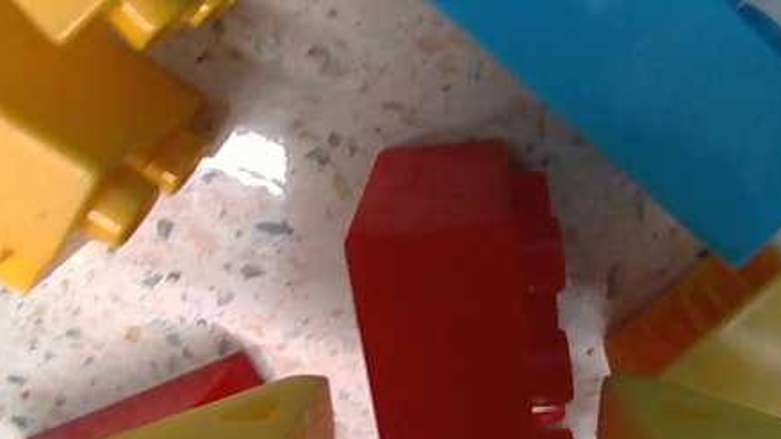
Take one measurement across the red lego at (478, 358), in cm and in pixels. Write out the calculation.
Actual span ≈ 2.6 cm
Edges: (365, 366), (568, 352)
Span in pixels = √((568 − 365)² + (366 − 352)²) = 203 px
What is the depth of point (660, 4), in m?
0.067
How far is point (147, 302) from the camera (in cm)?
11.6
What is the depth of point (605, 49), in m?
0.069
